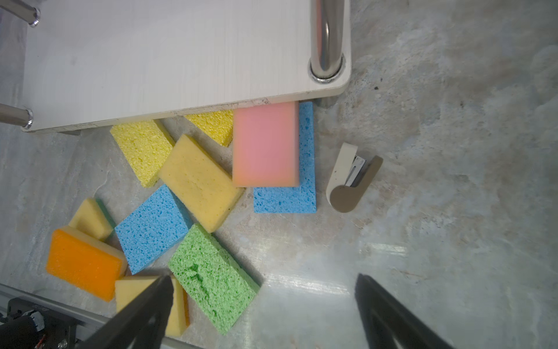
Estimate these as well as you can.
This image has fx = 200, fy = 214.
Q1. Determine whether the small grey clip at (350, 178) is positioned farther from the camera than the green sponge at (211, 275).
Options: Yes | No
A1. No

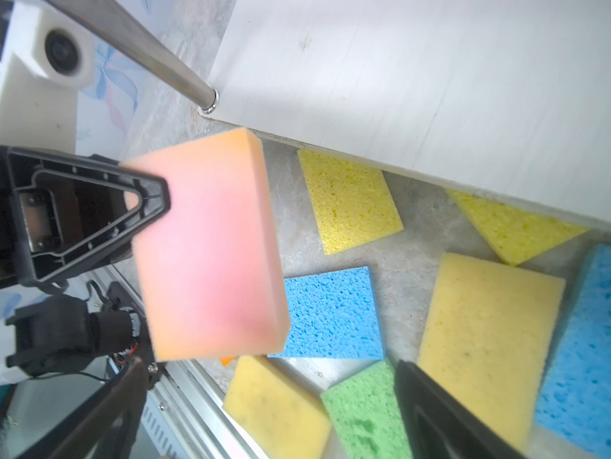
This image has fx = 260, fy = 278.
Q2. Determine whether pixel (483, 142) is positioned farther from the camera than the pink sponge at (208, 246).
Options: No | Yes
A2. Yes

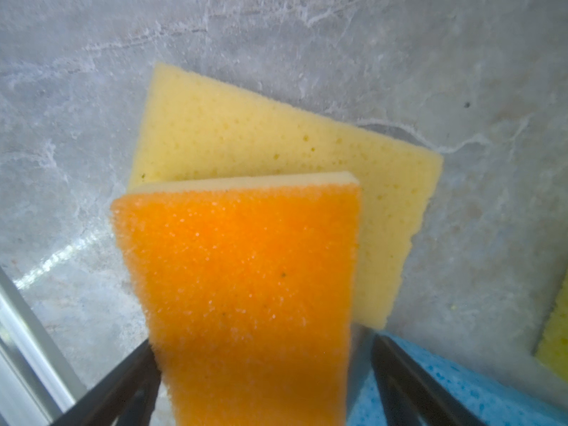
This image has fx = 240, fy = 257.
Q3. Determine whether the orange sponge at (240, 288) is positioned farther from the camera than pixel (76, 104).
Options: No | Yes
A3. No

